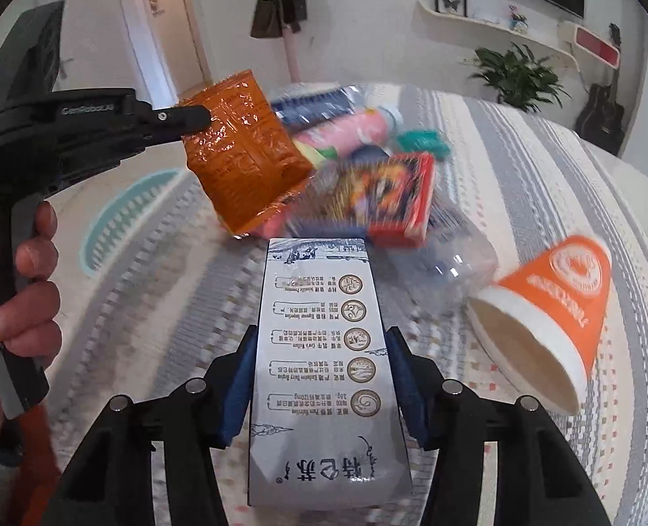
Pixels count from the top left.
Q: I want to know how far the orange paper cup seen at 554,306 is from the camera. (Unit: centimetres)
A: 10.6 cm
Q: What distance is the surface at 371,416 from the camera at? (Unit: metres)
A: 0.086 m
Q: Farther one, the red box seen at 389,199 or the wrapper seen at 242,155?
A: the wrapper
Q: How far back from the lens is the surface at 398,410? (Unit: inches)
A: 3.5 in
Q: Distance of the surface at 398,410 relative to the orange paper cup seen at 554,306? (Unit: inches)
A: 4.0 in
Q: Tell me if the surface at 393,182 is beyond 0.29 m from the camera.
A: no
